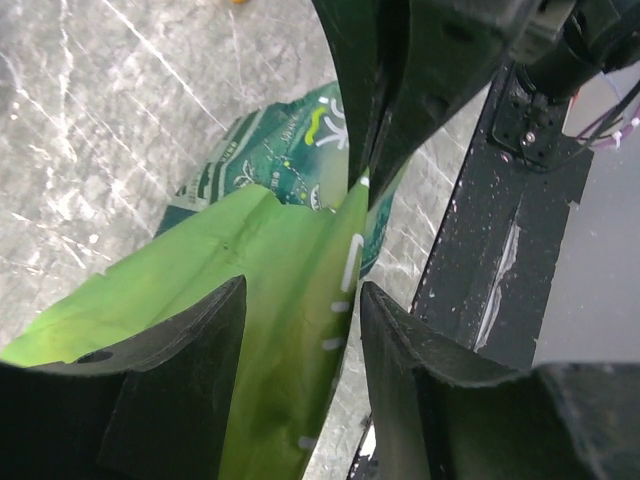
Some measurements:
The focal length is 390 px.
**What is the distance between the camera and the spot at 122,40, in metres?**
0.344 metres from the camera.

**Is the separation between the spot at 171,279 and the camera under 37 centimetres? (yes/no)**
yes

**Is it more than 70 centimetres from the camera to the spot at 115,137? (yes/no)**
no

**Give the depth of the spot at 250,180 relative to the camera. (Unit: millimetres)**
I'd say 212 millimetres.

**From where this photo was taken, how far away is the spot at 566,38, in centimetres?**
About 34.5 centimetres from the camera.

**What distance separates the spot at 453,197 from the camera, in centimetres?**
Around 36.6 centimetres.

